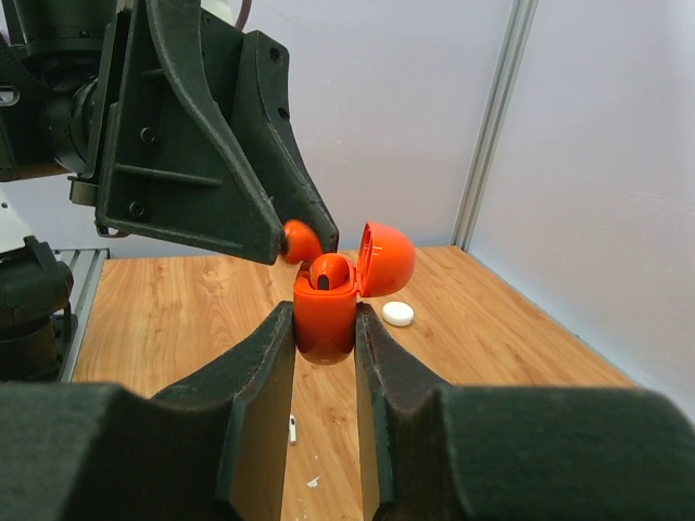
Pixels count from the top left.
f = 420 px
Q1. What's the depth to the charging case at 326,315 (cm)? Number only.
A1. 12.7

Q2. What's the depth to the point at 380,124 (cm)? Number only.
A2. 80.0

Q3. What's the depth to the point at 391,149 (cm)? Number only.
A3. 83.1

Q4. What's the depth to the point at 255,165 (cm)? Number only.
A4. 18.5

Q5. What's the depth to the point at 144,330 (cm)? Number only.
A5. 55.7

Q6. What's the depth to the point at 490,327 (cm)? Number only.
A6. 67.1

